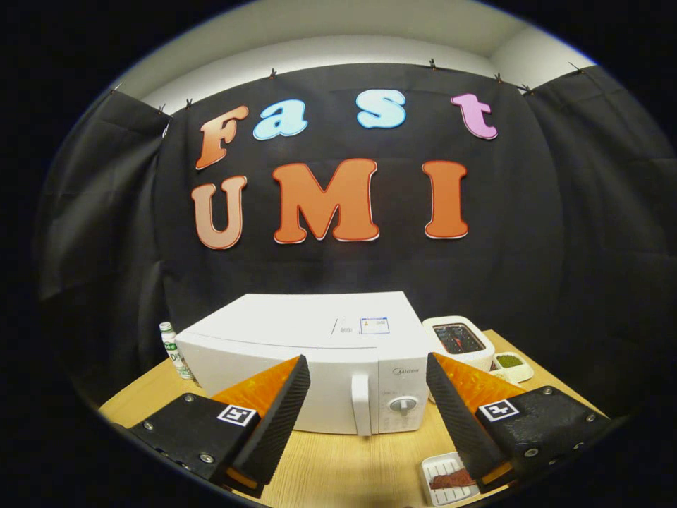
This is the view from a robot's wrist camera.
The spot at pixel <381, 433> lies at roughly 27 cm from the camera.
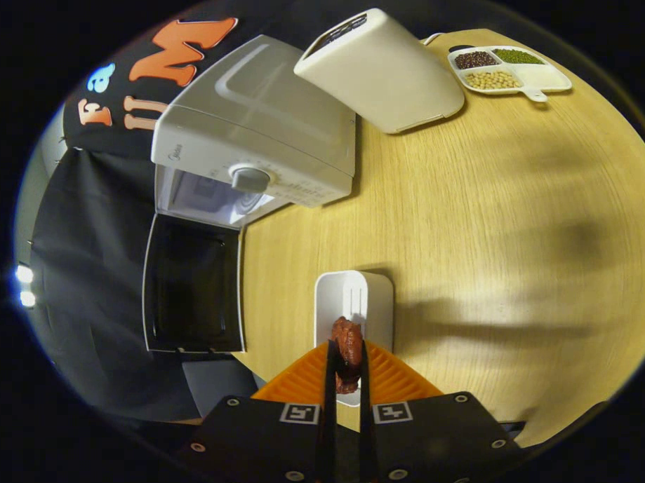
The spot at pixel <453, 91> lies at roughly 16 cm from the camera.
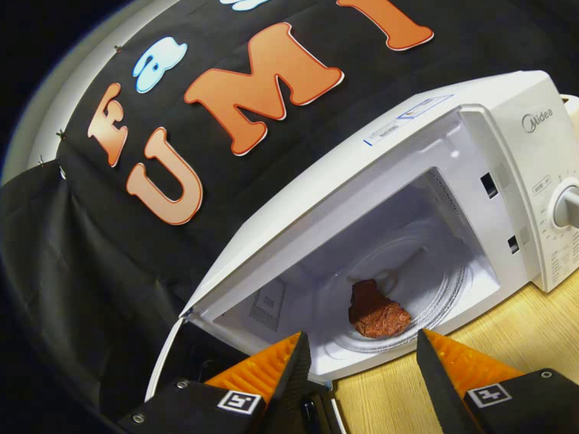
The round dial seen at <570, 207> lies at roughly 9 cm from the camera.
